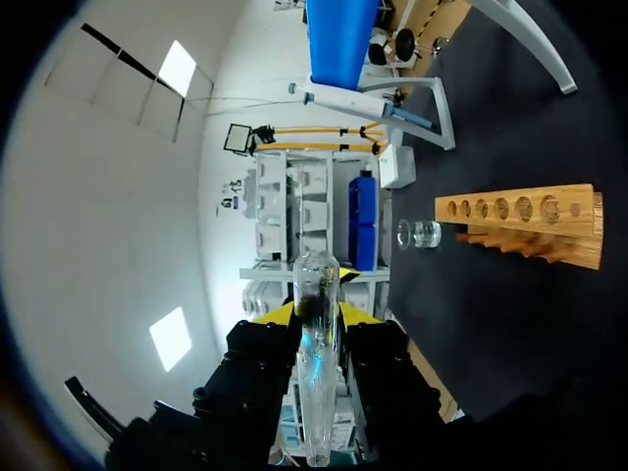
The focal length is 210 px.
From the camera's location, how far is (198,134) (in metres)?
2.227

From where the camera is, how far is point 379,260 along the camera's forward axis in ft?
7.076

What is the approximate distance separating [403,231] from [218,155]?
2625 mm

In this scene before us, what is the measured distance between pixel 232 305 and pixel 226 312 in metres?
0.170

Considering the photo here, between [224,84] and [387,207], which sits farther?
[224,84]

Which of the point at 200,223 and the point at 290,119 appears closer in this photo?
the point at 290,119

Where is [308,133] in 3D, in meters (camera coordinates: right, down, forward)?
(-0.111, -1.099, 2.221)

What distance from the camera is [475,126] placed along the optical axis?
0.233 meters

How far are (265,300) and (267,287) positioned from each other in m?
0.199

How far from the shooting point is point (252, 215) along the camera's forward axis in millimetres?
2392

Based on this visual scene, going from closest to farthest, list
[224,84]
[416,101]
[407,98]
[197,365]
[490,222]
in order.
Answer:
[490,222] → [416,101] → [407,98] → [197,365] → [224,84]

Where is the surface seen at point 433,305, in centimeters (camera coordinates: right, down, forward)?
(26.1, 17.4, 39.5)

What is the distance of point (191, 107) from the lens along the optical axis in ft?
6.337

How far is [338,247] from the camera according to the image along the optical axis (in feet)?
7.912

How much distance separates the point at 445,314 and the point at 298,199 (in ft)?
5.315

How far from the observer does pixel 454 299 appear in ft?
1.035

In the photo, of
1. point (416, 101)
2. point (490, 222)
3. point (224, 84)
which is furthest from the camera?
point (224, 84)

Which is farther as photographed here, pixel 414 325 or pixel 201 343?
pixel 201 343

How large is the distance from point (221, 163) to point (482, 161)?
8.882ft

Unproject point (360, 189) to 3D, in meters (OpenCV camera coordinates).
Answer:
(0.364, -0.336, 1.737)

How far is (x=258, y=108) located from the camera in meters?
2.281

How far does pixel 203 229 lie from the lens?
244.2 cm

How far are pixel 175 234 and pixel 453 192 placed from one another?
8.213 feet
